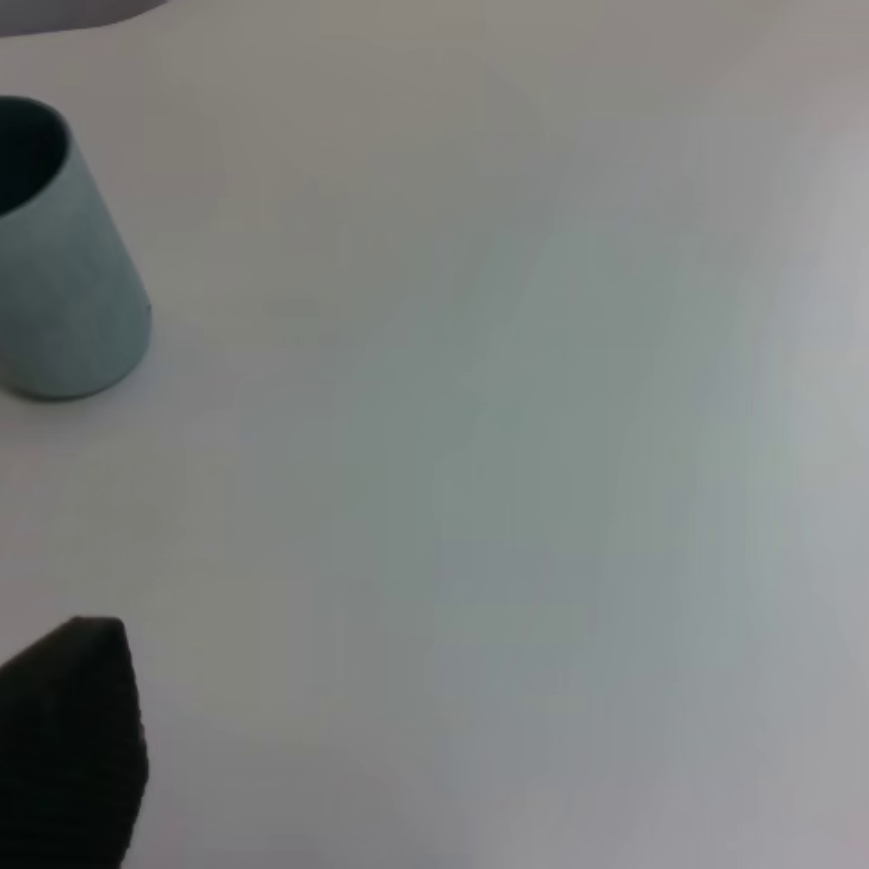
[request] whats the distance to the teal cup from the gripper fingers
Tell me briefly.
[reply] Close to 34.1 cm.
